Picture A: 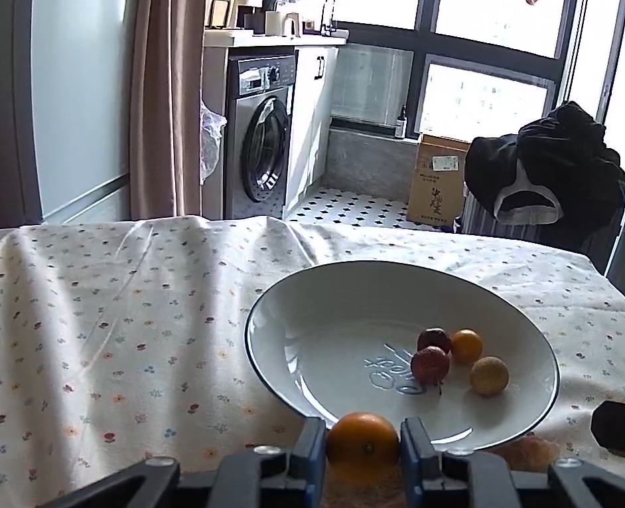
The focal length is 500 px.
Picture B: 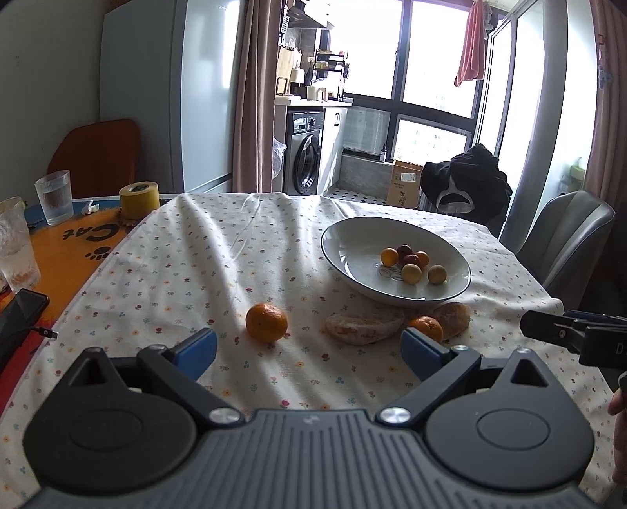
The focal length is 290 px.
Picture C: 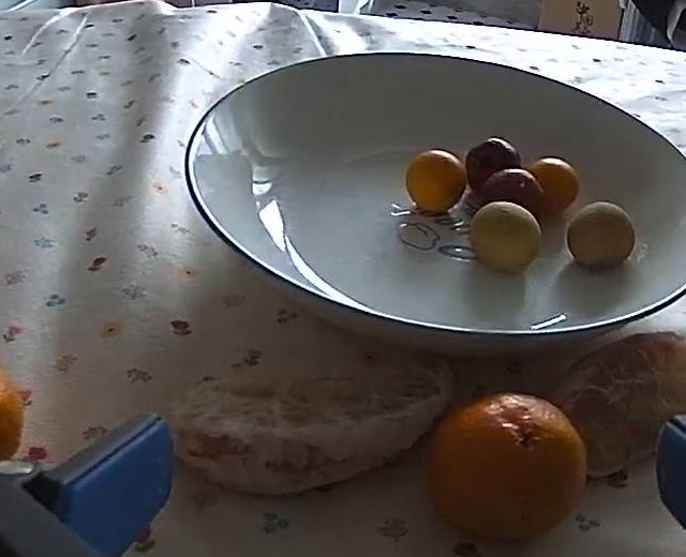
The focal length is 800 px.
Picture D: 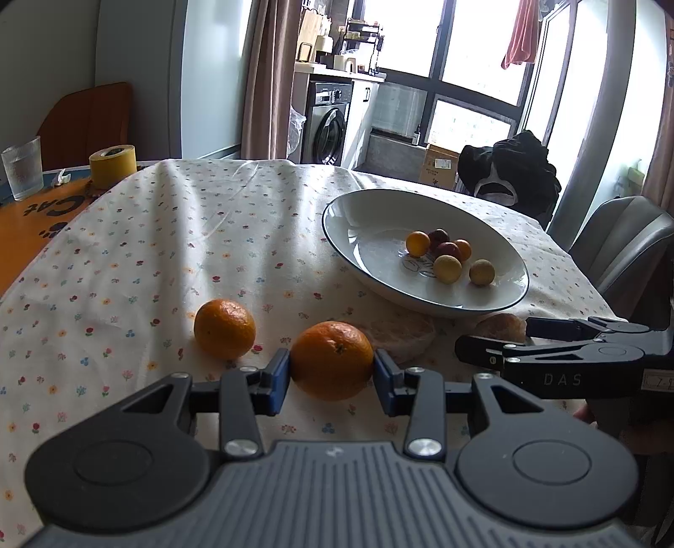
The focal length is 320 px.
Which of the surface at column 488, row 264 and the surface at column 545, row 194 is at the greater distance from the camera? surface at column 545, row 194
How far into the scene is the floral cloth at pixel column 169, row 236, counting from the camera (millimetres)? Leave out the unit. 275
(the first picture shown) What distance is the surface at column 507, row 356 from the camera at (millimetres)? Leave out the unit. 330
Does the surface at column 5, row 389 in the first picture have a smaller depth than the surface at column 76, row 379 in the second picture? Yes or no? no
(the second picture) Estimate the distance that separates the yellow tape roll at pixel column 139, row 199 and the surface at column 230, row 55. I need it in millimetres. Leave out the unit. 877
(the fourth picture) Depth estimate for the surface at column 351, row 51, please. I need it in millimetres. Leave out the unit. 2251
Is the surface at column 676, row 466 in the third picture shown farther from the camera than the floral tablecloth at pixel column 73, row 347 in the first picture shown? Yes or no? no
